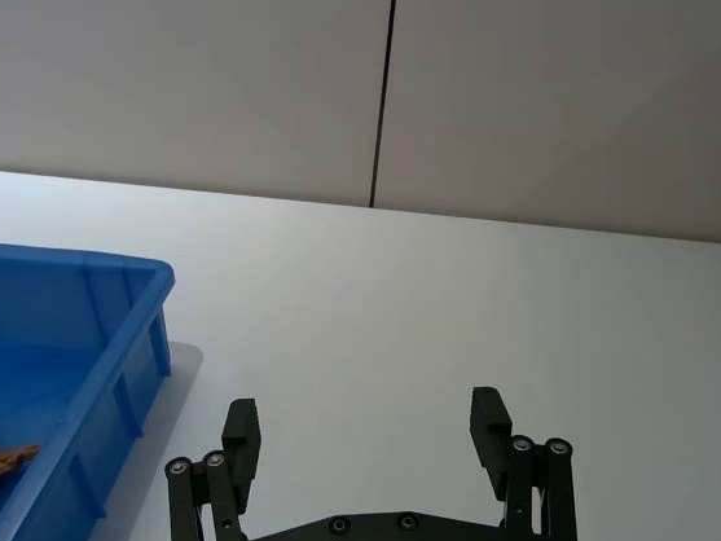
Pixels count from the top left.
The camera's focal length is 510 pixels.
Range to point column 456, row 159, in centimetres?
About 50.6 cm.

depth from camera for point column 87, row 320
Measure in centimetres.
I'd say 31.2 cm.

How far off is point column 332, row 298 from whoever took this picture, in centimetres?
About 39.7 cm.

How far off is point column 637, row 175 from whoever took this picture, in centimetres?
It's about 50.3 cm away.

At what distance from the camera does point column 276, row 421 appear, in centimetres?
Depth: 29.5 cm.

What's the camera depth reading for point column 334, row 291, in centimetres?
Around 40.5 cm.

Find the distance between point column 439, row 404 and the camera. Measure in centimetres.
Looks like 31.8 cm.

